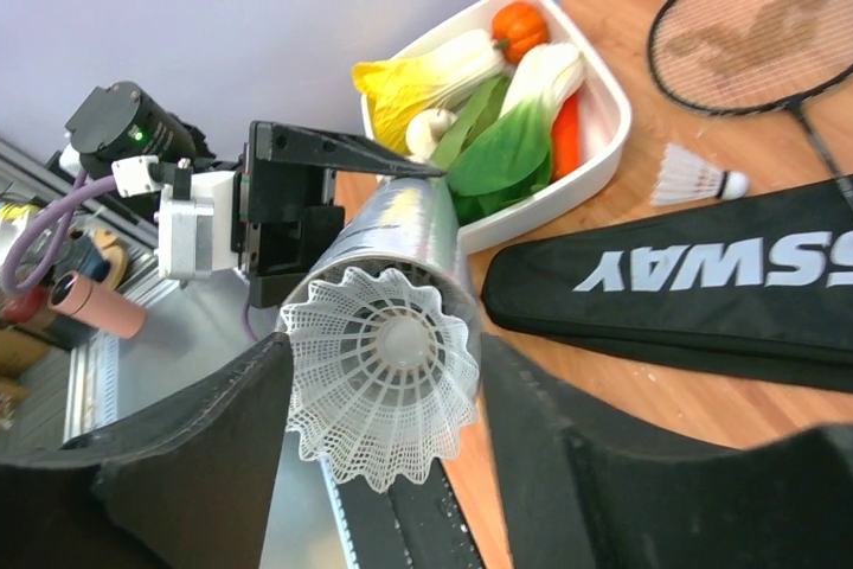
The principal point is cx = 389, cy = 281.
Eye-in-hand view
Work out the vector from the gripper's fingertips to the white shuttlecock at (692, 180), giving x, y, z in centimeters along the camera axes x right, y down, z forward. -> [29.0, -11.2, 32.3]
